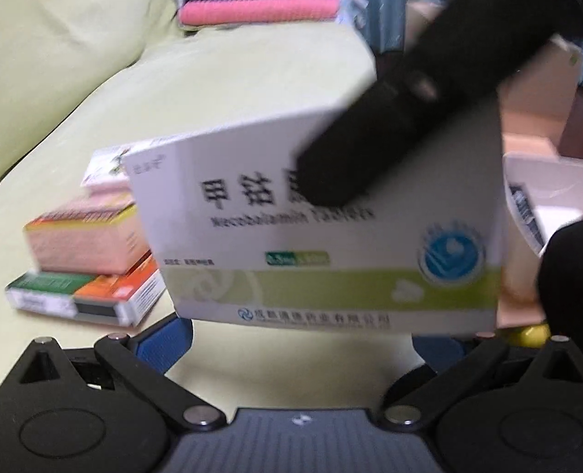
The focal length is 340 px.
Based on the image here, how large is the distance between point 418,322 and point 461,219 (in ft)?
0.114

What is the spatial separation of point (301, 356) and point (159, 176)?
0.135 meters

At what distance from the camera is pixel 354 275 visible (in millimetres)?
97

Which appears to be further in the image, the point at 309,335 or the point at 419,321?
the point at 309,335

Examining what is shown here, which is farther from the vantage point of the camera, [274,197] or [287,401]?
[287,401]

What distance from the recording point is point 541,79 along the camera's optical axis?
0.576 metres

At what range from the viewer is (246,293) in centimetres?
11.3

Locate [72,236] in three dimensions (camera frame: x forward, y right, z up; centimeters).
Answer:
(21.6, -16.2, -0.1)

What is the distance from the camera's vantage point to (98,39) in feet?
1.874

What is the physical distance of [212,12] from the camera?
88.1 cm

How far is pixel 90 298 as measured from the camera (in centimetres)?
20.2

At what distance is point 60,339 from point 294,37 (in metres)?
0.731

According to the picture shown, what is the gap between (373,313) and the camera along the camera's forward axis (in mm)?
100

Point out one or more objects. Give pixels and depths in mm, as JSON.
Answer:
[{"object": "white bin", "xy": [578, 193], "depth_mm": 498}]

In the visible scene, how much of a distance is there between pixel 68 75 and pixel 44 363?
2.176 ft

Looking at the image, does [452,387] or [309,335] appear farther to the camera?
[309,335]

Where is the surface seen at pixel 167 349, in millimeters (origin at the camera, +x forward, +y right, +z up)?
(117, -47, -42)

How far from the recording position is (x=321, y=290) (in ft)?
0.340
